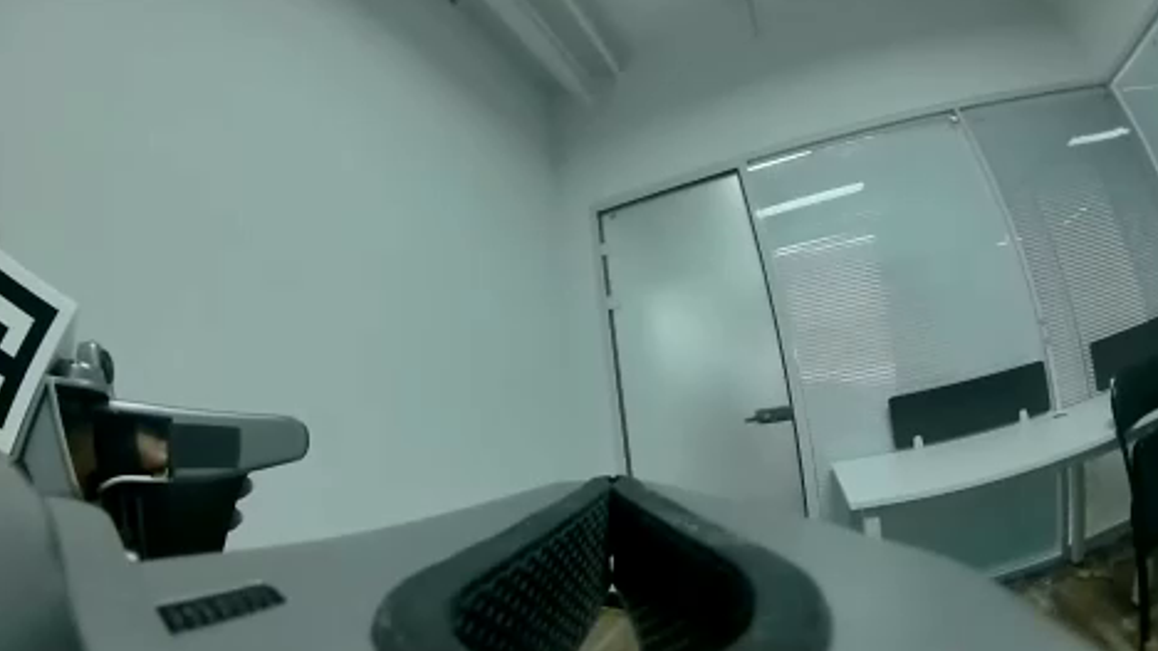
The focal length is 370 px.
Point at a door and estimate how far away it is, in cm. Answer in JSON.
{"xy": [691, 337], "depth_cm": 197.0}
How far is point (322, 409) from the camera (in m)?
0.90
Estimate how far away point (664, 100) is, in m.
2.33
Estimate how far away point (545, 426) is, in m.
1.80
